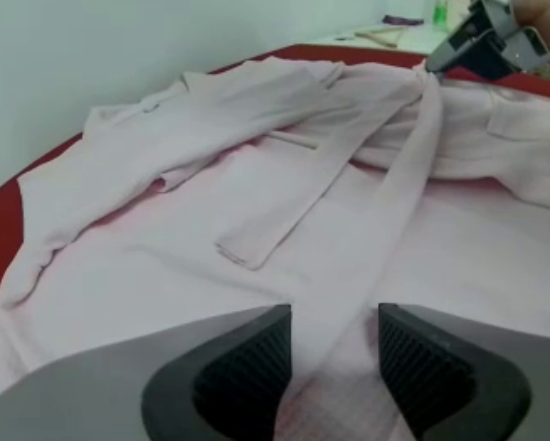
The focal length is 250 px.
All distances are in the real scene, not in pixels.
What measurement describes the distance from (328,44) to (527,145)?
601 millimetres

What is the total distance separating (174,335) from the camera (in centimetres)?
8.1

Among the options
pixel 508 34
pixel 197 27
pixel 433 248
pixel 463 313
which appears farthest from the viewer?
pixel 197 27

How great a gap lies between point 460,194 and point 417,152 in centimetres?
5.3

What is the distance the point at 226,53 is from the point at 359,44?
347 mm

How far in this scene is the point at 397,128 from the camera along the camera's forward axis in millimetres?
206

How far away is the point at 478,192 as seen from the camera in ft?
0.456

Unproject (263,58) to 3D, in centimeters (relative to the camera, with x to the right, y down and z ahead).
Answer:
(-4.4, -39.8, 56.0)

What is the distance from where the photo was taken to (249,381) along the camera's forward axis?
3.11 inches

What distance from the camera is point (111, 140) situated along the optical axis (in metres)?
0.315

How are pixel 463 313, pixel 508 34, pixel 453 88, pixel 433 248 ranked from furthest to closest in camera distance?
pixel 453 88, pixel 508 34, pixel 433 248, pixel 463 313

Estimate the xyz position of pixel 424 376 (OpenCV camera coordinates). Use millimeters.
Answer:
(43, 50, 65)

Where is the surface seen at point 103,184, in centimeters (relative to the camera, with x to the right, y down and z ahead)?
(-15.8, -2.9, 22.0)

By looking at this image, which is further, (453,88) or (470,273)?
(453,88)

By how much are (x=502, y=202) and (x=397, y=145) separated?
96 millimetres

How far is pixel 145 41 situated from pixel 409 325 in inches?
23.81

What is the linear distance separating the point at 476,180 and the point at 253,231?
0.531 feet

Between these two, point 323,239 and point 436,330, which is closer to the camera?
point 436,330

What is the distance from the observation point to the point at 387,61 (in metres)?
0.404

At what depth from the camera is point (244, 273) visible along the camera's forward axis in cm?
14.0

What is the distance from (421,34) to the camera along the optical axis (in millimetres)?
596

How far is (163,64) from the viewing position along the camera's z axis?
47.2 cm

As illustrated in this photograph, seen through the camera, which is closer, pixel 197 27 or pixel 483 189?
pixel 483 189
